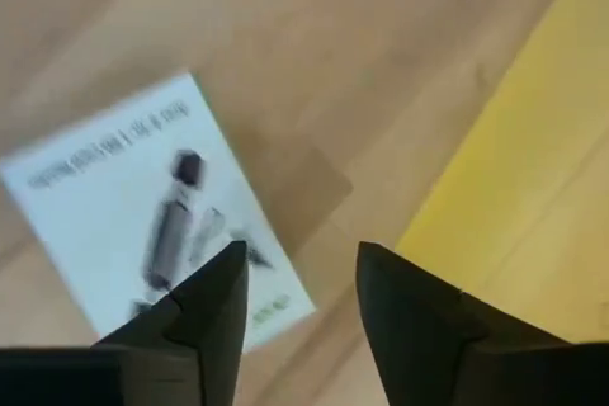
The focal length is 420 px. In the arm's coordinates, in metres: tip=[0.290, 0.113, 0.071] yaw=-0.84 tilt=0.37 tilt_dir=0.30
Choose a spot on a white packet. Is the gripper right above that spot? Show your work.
White packet: at (152, 232)
Going straight down, the gripper lands at: (268, 231)
Error right in the image ≈ -0.047 m
Error up in the image ≈ 0.001 m
Image right, in the arm's axes = (cos(yaw), sin(yaw)) = (cos(-0.84), sin(-0.84)) = (0.667, -0.745)
Image up, in the arm's axes = (-sin(yaw), cos(yaw)) = (0.745, 0.667)
Move = error right · image right + error up · image up = -0.047 · (0.667, -0.745) + 0.001 · (0.745, 0.667) = (-0.031, 0.036) m
Goal = tip + move = (0.290, 0.113) + (-0.031, 0.036) = (0.259, 0.149) m
Distance to move = √((-0.031)² + 0.036²) = 0.048 m
Lined up (within 0.02 m)? 0.048 ≥ 0.02, so no
